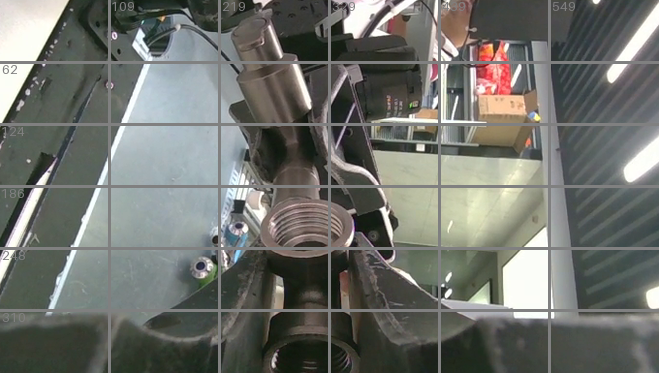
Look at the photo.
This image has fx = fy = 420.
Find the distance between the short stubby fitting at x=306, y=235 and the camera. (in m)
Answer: 0.13 m.
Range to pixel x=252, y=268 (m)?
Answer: 0.11 m.
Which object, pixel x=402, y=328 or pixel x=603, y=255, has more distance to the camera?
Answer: Pixel x=603, y=255.
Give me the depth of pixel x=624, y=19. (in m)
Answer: 3.62 m.
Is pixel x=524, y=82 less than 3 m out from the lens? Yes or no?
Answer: No.
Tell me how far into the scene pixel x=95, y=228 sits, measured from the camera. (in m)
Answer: 0.45 m.
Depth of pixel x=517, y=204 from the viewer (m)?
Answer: 4.65 m.
